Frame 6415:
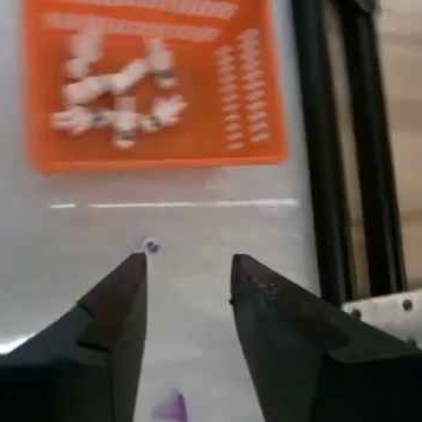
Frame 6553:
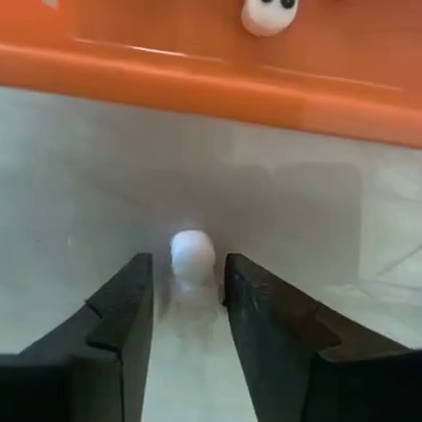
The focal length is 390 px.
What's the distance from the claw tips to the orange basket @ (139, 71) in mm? 74mm
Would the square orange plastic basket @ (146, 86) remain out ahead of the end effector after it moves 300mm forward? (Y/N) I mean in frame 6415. N
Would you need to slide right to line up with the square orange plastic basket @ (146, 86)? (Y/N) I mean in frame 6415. N
